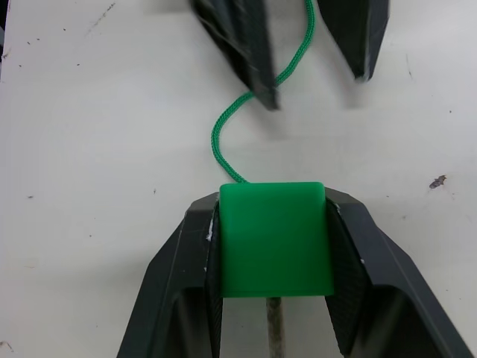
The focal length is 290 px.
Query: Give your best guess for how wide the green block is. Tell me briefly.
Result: Something like 0.028 metres.
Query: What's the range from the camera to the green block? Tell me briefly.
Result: Close to 0.077 metres.
